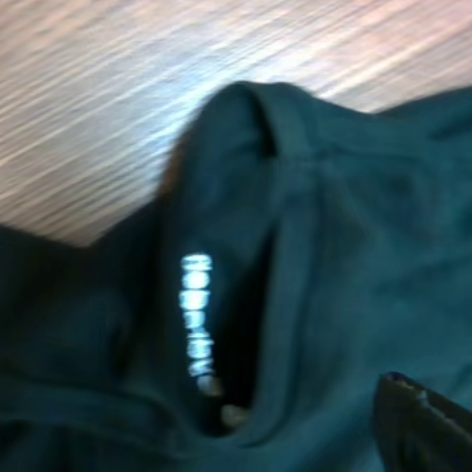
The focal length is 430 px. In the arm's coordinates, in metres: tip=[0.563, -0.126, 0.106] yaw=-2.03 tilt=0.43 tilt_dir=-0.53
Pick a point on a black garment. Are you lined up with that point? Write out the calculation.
Black garment: pixel (390, 226)
Where the gripper would land: (164, 309)
Gap right in the picture ≈ 0.103 m
Gap up in the picture ≈ 0.037 m
Picture right, in the arm's axes = (cos(yaw), sin(yaw)) = (cos(-2.03), sin(-2.03)) = (-0.443, -0.896)
Picture up, in the arm's axes = (-sin(yaw), cos(yaw)) = (0.896, -0.443)
Move = gap right * picture right + gap up * picture up = 0.103 * (-0.443, -0.896) + 0.037 * (0.896, -0.443) = (-0.012, -0.109) m
Target = tip + move = (0.563, -0.126) + (-0.012, -0.109) = (0.551, -0.235) m
Distance to move = sqrt((-0.012)^2 + (-0.109)^2) = 0.110 m
Lined up (within 0.02 m)? 0.110 >= 0.02, so no
